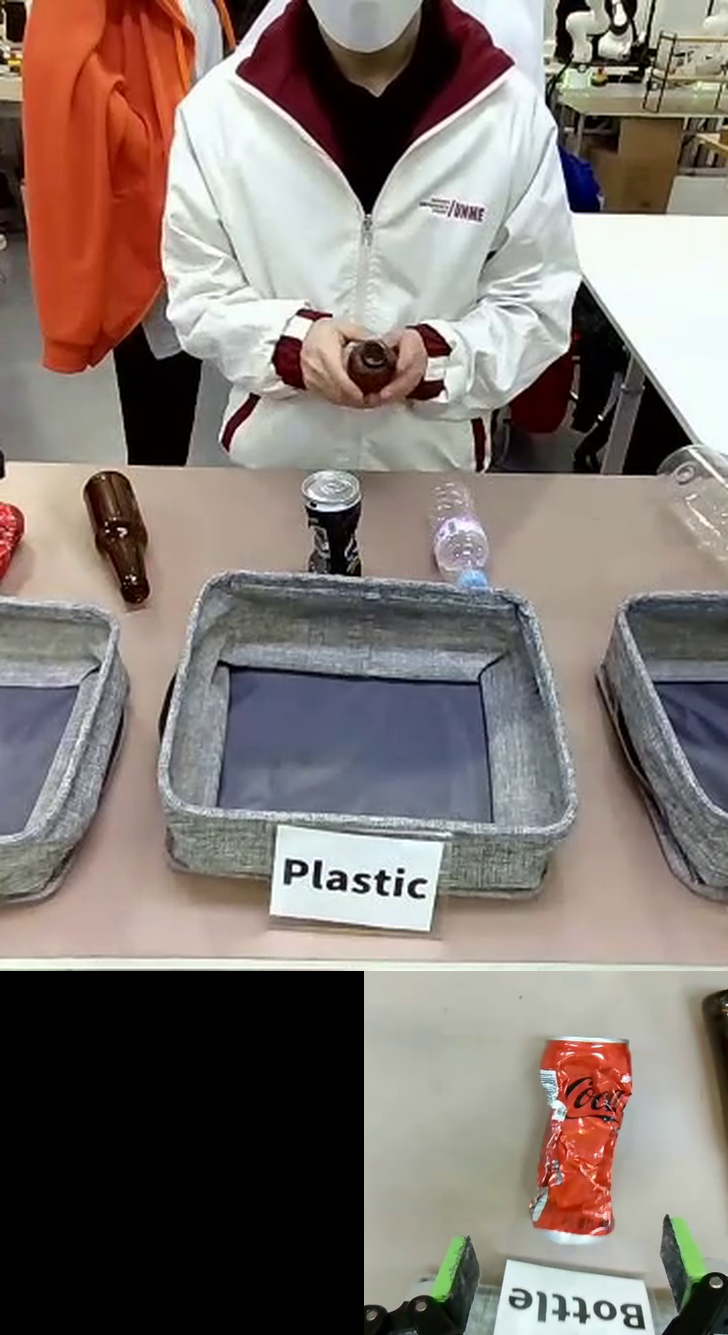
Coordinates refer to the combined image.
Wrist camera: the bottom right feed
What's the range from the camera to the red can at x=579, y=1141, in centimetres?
19.8 cm

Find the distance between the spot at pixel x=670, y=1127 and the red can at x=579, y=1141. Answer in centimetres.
8.3 cm

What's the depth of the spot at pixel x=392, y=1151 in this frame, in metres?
0.224 m

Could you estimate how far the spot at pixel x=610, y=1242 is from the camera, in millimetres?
250 mm

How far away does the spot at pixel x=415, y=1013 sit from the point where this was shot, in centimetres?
20.9 cm

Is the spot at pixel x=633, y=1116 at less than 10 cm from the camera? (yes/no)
No

